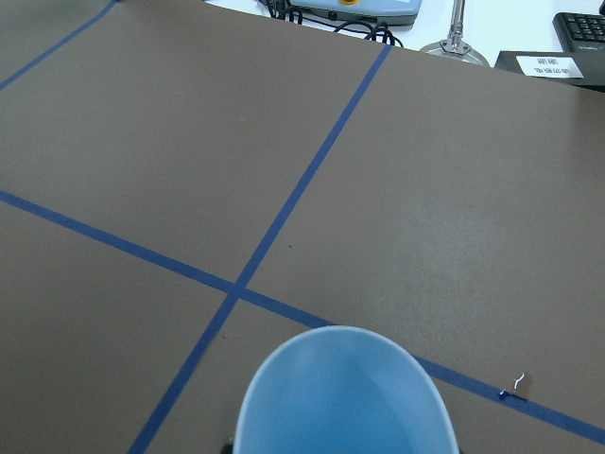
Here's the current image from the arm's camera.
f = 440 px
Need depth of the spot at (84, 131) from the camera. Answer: That's 0.471 meters.
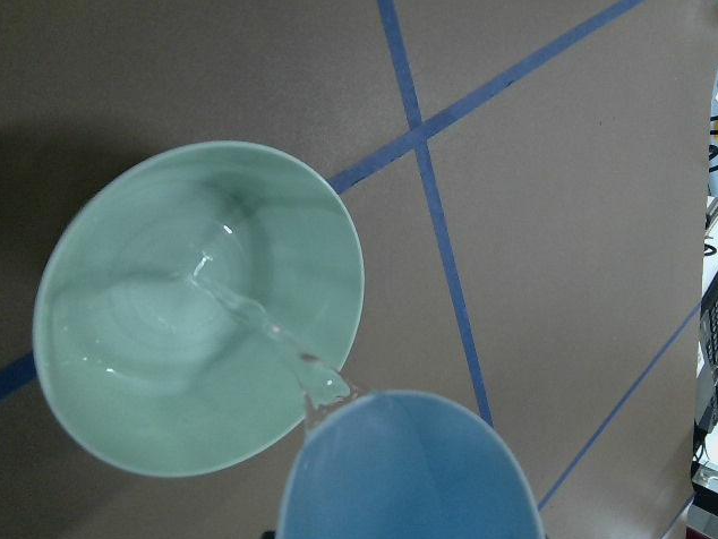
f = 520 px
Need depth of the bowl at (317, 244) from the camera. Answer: That's 0.220 meters.
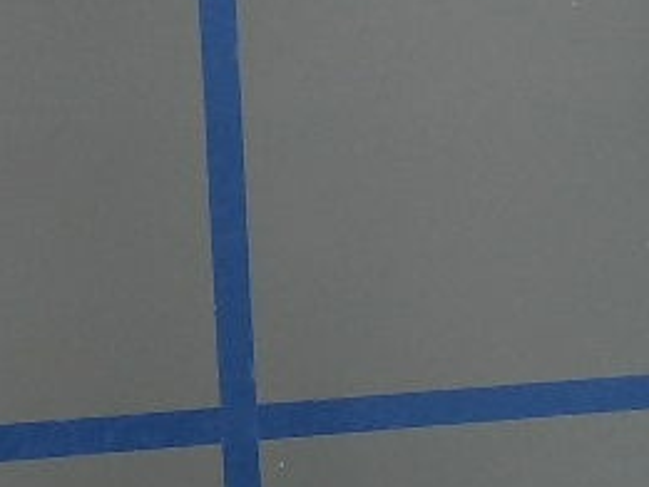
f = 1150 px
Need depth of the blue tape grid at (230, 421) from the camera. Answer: That's 0.320 meters.
